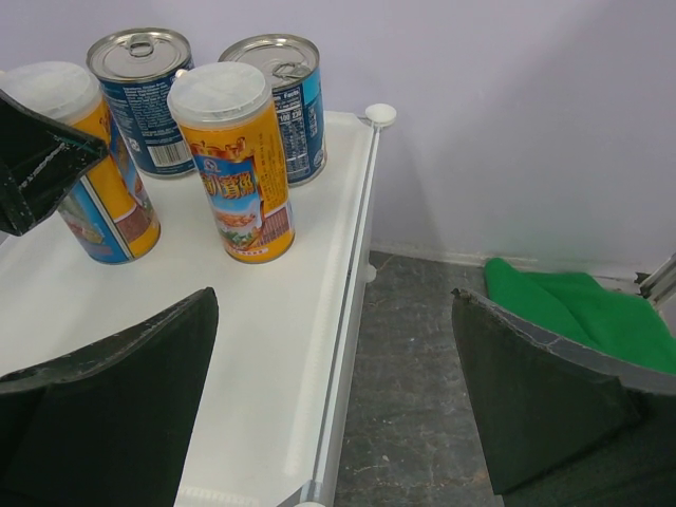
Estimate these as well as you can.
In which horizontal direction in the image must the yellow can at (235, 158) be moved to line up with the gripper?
right

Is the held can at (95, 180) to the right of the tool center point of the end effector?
No.

